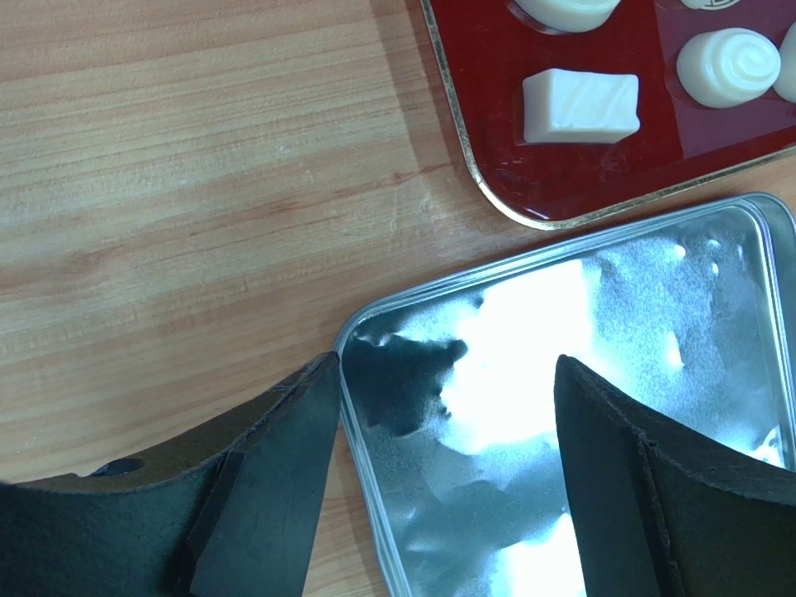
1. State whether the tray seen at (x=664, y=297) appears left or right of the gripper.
right
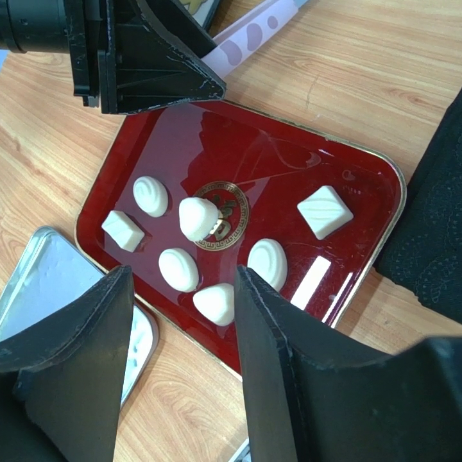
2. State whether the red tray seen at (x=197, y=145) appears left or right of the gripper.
right
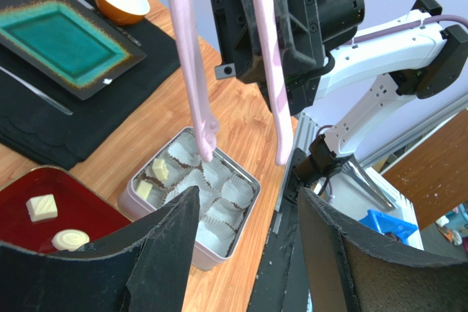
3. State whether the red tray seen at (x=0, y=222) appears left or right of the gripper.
left
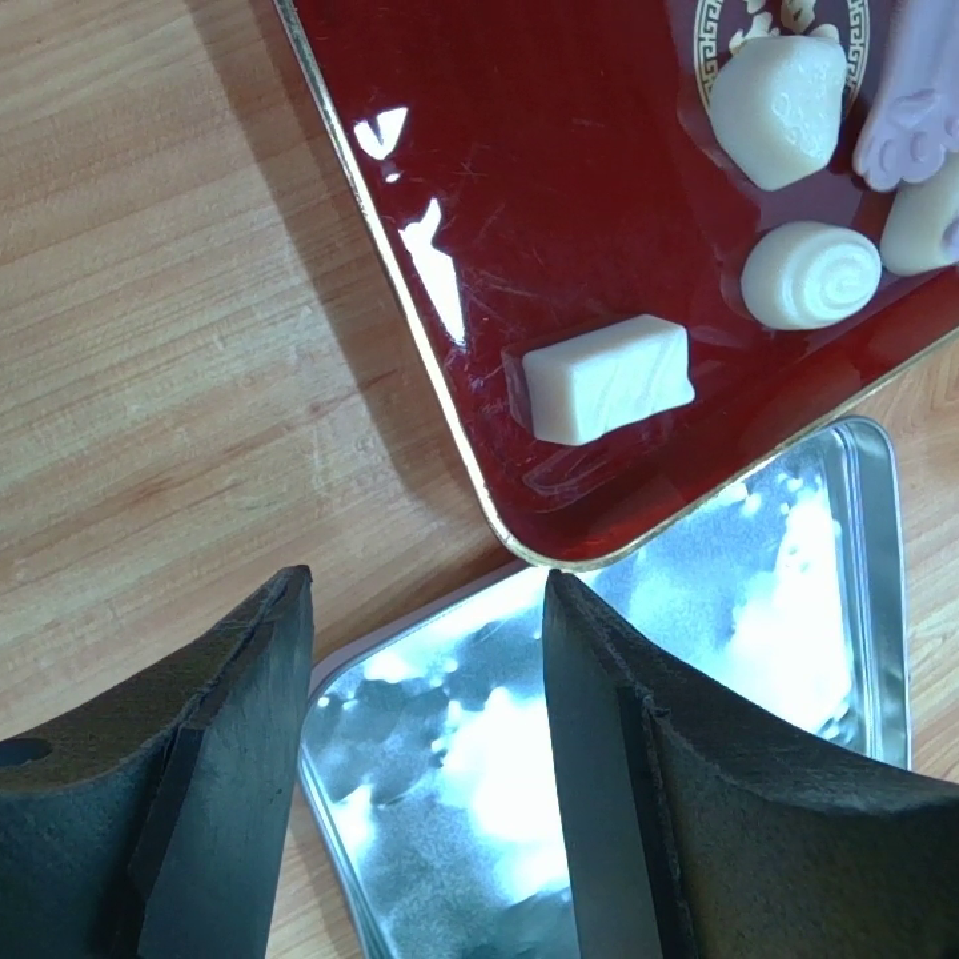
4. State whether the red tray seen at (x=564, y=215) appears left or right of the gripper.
right
